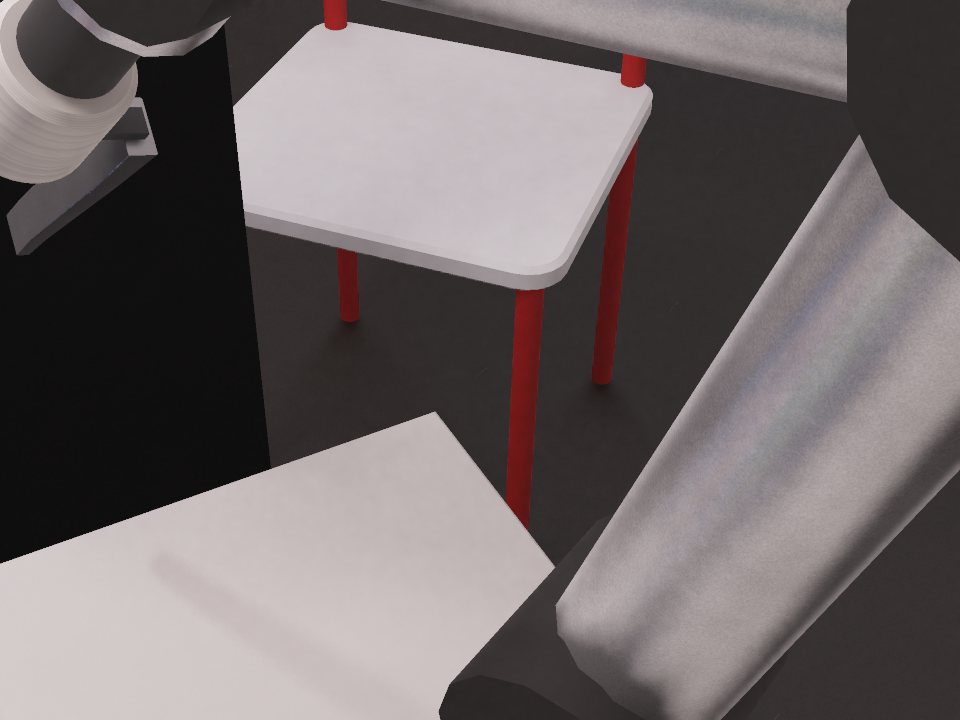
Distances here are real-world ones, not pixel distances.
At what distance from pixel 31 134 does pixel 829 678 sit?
123.1 cm

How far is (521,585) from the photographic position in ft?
2.364

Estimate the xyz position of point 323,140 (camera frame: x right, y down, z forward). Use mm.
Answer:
(-171, -239, 1501)

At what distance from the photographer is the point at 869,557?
1.286 ft

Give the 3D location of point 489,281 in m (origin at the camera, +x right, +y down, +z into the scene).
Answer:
(0.009, -0.077, 1.351)

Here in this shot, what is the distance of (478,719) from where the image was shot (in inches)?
19.33

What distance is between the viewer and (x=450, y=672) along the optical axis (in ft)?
2.221

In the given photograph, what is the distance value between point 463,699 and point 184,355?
729 millimetres

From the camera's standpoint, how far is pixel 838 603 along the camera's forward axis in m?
1.614

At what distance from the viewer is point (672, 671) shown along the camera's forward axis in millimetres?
437

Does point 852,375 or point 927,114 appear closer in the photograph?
point 927,114

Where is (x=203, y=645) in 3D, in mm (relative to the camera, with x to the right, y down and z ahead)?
(-138, 142, 686)

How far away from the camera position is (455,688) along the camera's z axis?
19.26 inches

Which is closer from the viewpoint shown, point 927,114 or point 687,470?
point 927,114

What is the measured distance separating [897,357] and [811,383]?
0.026 metres

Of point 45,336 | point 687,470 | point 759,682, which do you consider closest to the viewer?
point 687,470

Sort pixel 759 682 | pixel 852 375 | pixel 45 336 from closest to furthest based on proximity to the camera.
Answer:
pixel 852 375, pixel 759 682, pixel 45 336

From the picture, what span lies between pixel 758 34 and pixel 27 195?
0.470 meters

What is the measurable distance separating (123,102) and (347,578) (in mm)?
290

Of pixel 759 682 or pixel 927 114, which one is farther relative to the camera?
pixel 759 682

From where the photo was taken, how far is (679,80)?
256.6 cm

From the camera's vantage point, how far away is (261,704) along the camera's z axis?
660mm

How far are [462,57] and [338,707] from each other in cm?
112.6
